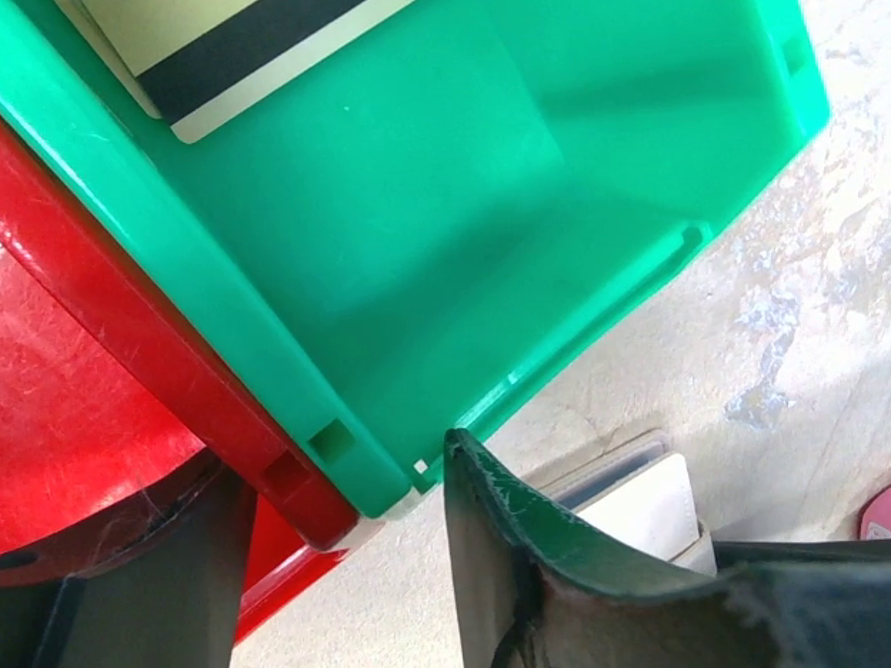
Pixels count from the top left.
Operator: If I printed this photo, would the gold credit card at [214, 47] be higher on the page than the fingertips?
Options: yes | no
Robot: yes
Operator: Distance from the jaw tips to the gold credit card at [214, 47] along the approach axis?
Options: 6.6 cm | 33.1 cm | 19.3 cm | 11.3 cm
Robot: 6.6 cm
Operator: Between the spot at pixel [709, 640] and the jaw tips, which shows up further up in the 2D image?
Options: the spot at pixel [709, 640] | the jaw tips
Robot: the jaw tips
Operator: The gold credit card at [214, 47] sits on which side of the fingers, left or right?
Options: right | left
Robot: left
